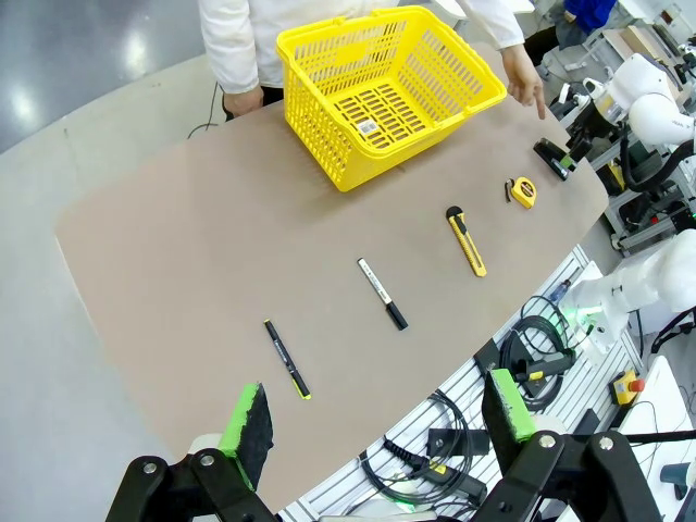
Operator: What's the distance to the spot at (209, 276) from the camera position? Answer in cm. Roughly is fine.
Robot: 58 cm
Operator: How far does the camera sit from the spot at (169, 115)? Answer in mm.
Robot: 1631 mm
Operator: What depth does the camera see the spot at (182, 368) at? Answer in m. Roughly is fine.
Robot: 0.53 m
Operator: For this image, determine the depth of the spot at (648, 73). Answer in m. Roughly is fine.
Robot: 0.54 m
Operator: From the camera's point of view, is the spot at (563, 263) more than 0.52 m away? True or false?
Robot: True
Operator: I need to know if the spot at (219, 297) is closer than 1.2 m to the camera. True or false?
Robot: True
